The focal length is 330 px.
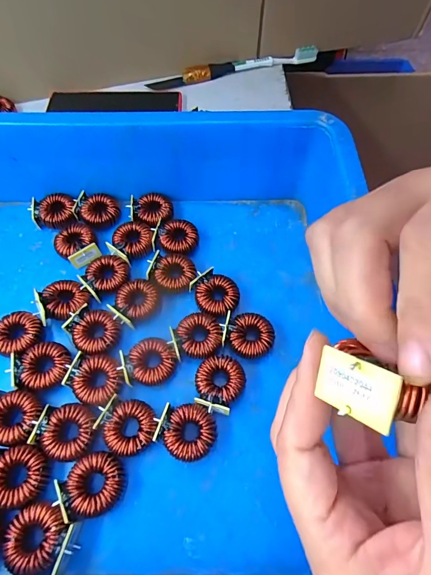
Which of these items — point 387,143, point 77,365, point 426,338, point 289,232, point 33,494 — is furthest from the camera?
point 387,143

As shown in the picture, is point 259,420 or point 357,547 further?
point 259,420

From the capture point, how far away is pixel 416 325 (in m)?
0.099

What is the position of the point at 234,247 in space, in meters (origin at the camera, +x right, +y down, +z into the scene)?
(0.018, -0.038, 0.316)

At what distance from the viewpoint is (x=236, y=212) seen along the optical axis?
1.104 feet

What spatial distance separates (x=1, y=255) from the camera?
12.27 inches

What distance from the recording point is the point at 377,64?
83.2 cm

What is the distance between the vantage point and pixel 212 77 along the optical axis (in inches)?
17.75

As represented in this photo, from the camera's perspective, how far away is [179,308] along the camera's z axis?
0.947ft

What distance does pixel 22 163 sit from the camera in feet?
0.984

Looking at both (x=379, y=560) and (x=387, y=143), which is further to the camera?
(x=387, y=143)

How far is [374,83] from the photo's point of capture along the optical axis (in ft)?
2.104

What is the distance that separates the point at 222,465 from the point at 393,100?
72.8 centimetres

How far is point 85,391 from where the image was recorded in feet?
0.785

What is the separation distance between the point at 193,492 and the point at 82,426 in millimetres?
87

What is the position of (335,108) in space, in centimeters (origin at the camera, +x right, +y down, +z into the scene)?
(24.0, -35.8, 66.3)

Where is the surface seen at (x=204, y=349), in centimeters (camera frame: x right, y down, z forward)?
(-0.8, 4.8, 25.6)

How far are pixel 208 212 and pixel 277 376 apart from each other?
0.174m

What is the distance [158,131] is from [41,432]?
241mm

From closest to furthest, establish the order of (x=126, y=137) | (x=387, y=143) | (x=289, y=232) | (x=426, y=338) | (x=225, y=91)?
(x=426, y=338)
(x=126, y=137)
(x=289, y=232)
(x=225, y=91)
(x=387, y=143)

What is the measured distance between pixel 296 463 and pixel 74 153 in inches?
11.54

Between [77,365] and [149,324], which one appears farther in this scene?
[149,324]

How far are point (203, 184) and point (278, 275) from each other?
0.377 feet
